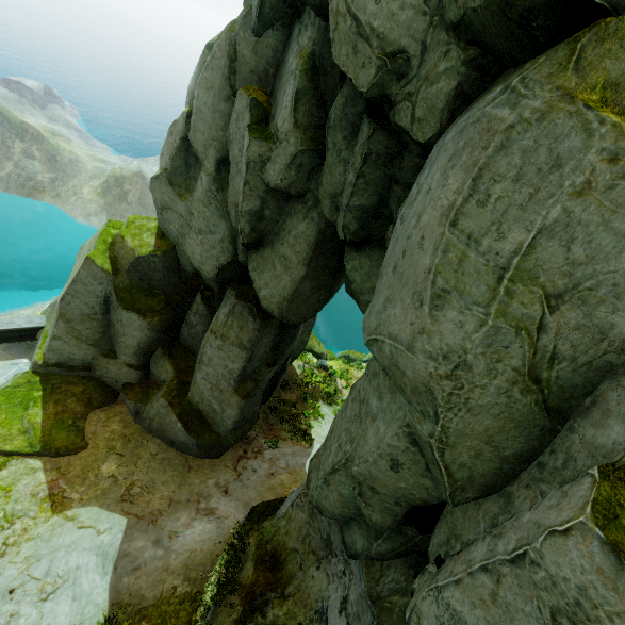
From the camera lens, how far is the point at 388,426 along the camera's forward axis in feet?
12.6

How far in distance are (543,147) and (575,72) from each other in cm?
51

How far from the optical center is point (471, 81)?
3.58 m

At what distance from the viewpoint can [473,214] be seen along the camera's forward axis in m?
2.79

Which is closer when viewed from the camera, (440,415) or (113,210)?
(440,415)

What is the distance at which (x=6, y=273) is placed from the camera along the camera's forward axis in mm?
35082

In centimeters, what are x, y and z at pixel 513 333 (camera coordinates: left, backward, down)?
(-161, -268, 17)

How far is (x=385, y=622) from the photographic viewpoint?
15.8 ft

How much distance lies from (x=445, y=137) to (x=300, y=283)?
229 inches

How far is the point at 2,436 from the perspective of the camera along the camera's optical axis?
11620 mm

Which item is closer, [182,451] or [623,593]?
[623,593]

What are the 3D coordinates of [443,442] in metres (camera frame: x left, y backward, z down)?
(-1.22, -3.10, 1.21)

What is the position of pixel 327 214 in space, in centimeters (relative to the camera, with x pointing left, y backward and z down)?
(-32, -700, -199)

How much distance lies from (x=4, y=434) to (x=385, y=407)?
1392cm

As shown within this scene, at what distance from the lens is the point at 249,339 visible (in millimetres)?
11585

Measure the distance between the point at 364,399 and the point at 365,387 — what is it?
210mm

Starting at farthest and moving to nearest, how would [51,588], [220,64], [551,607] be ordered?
[51,588] → [220,64] → [551,607]

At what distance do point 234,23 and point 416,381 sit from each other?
939 cm

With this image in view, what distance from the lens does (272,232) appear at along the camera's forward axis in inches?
353

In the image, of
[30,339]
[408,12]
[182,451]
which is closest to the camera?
[408,12]

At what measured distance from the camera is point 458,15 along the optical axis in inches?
130

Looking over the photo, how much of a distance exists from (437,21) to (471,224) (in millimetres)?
2833

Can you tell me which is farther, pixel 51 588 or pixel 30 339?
pixel 30 339
